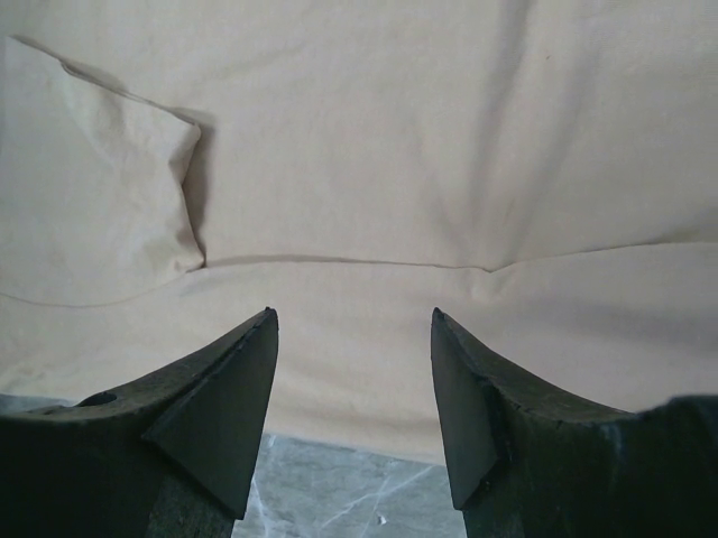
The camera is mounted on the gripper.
Q: What's the distance from my viewpoint to the point at (468, 414)? Tell me briefly.
A: Roughly 9.1 centimetres.
Q: What's the distance from my viewpoint to the point at (42, 291)? Tell me briefly.
A: Roughly 33.9 centimetres.
Q: What's the distance from my viewpoint to the point at (633, 342)? Tell me briefly.
A: Roughly 20.0 centimetres.
Q: What's the distance from my viewpoint to the point at (489, 399)? Tell me briefly.
A: Roughly 7.7 centimetres.
Q: What's the distance from my viewpoint to the point at (303, 511)? Tell me briefly.
A: Roughly 28.5 centimetres.
Q: What's the distance from my viewpoint to the point at (616, 252)? Tell me briefly.
A: Roughly 19.6 centimetres.
Q: Depth estimate for the point at (449, 426), please. Tell me briefly.
A: That's 11.2 centimetres.
